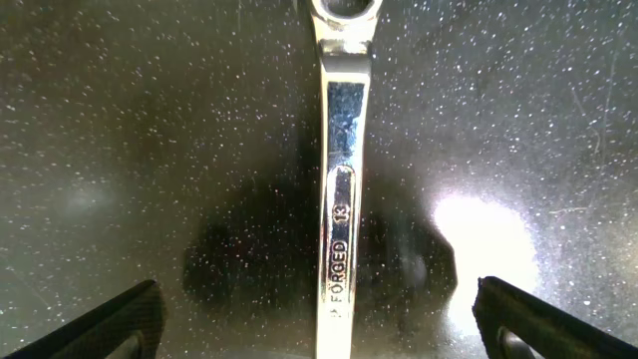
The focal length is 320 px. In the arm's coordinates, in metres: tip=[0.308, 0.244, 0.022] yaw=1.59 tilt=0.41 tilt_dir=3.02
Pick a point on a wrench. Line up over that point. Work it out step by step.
Wrench: pixel (344, 34)
Where the gripper would land: (313, 292)
Gap right in the image: about 0.010 m
Gap up in the image: about 0.079 m
Image right, in the arm's axes = (cos(yaw), sin(yaw)) = (cos(1.59), sin(1.59)) = (-0.019, 1.000)
Image up, in the arm's axes = (-sin(yaw), cos(yaw)) = (-1.000, -0.019)
Move = gap right * image right + gap up * image up = 0.010 * (-0.019, 1.000) + 0.079 * (-1.000, -0.019) = (-0.079, 0.008) m
Goal = tip + move = (0.308, 0.244) + (-0.079, 0.008) = (0.229, 0.252) m
Length of the move = sqrt((-0.079)^2 + 0.008^2) = 0.079 m
Lined up to begin with (within 0.02 m)? 0.079 >= 0.02, so no
